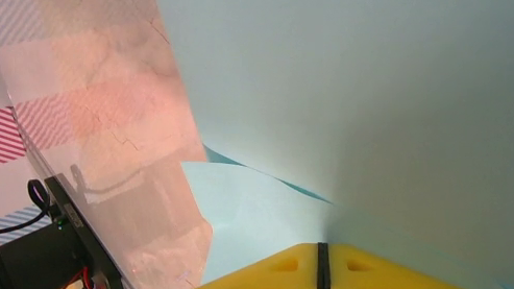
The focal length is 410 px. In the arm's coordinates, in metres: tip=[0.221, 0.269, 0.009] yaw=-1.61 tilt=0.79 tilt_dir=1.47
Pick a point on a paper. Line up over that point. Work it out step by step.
Paper: pixel (414, 40)
Where the gripper would land: (330, 260)
Offset right in the picture ≈ 0.019 m
Offset up in the picture ≈ 0.055 m
Picture right, in the arm's axes = (cos(yaw), sin(yaw)) = (cos(-1.61), sin(-1.61)) = (-0.039, -0.999)
Picture up, in the arm's axes = (-sin(yaw), cos(yaw)) = (0.999, -0.039)
Move = offset right × picture right + offset up × picture up = 0.019 × (-0.039, -0.999) + 0.055 × (0.999, -0.039) = (0.054, -0.021) m
Goal = tip + move = (0.221, 0.269) + (0.054, -0.021) = (0.275, 0.248) m
Distance to move = √(0.054² + (-0.021)²) = 0.058 m
Lined up already (within 0.02 m)? 0.058 ≥ 0.02, so no
